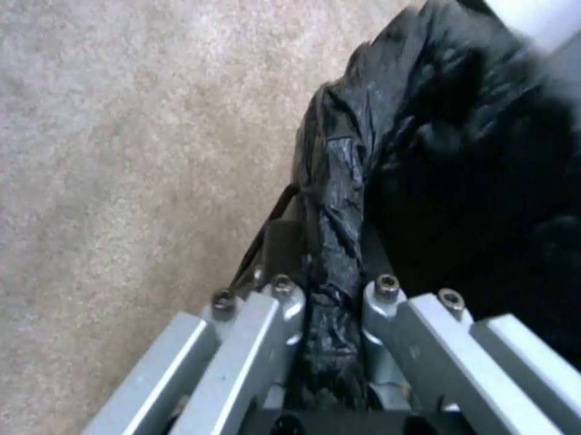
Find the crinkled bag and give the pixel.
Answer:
[339, 199]

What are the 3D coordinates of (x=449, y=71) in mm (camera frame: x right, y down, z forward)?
(83, -58, 156)

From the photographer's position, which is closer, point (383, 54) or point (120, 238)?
point (383, 54)

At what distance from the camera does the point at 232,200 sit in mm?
367

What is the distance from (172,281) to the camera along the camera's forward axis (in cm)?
30.6

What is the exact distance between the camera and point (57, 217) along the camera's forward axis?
273 mm

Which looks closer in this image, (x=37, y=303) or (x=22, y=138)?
(x=37, y=303)

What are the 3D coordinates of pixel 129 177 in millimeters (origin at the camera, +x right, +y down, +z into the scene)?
(-173, -32, 315)

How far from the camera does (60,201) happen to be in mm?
279

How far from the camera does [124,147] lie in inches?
12.66

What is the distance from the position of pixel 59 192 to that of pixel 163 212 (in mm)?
94

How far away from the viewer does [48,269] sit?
25.9cm

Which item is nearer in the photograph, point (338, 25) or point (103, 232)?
point (103, 232)

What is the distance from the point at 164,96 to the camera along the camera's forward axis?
1.189ft

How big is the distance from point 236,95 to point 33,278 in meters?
0.277

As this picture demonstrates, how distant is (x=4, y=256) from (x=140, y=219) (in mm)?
107

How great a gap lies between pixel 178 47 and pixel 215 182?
6.01 inches

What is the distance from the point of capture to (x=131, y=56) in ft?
1.171
